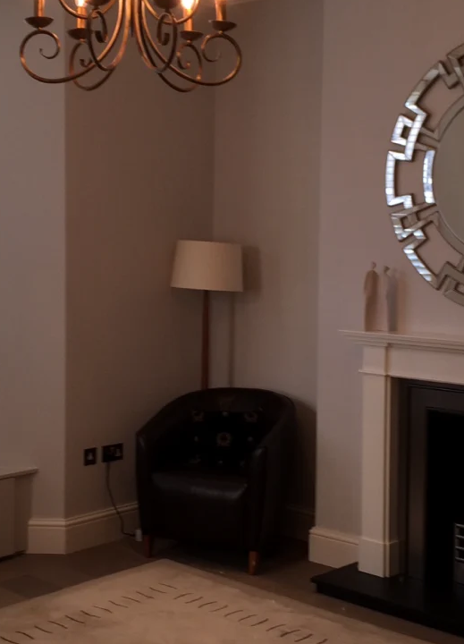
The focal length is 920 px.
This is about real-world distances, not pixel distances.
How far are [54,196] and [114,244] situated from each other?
0.43m

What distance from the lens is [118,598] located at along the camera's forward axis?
394 centimetres

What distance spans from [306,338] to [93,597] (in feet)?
5.58

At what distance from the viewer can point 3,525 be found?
14.7ft

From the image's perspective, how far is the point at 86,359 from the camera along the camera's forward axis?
4.64 metres

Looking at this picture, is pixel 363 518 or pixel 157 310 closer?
pixel 363 518

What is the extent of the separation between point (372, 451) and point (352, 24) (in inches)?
77.2

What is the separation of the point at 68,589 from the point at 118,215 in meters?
1.85

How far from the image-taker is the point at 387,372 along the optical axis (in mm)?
4063

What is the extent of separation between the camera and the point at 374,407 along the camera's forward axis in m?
4.12

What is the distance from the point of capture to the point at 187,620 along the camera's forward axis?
3.72 metres

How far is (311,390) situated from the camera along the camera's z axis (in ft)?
15.8

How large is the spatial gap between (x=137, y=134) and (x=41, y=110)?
0.56m

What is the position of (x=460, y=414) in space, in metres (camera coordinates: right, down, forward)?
(0.97, 0.39, 3.91)

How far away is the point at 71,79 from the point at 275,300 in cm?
266

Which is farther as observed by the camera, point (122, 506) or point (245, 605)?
point (122, 506)

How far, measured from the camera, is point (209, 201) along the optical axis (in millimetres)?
5236

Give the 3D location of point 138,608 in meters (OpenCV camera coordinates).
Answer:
(-0.39, 1.17, 3.84)

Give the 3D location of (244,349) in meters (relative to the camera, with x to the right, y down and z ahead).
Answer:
(0.07, 0.15, 5.15)

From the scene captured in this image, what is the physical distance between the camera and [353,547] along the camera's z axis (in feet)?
14.3

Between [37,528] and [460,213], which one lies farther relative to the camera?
[37,528]
